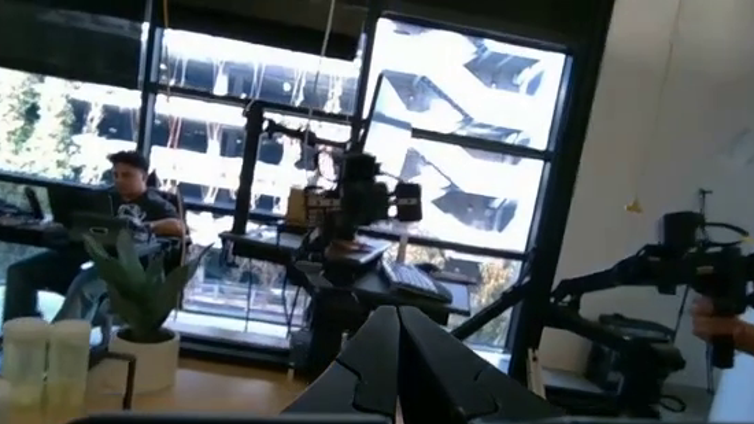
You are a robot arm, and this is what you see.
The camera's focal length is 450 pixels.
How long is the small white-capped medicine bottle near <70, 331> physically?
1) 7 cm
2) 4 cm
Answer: 1
